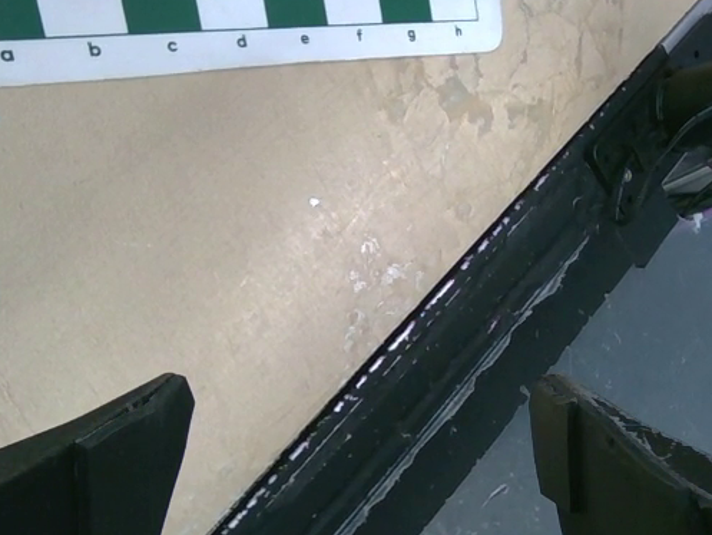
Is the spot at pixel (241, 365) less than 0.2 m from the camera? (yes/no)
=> no
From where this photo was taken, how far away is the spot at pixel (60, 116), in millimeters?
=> Estimated at 308 mm.
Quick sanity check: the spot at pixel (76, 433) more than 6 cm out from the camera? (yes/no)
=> yes
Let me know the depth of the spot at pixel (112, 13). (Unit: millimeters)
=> That's 315 mm.
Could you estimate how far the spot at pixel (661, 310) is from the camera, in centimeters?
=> About 50.4 cm.
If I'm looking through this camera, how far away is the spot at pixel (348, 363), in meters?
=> I'd say 0.385 m.
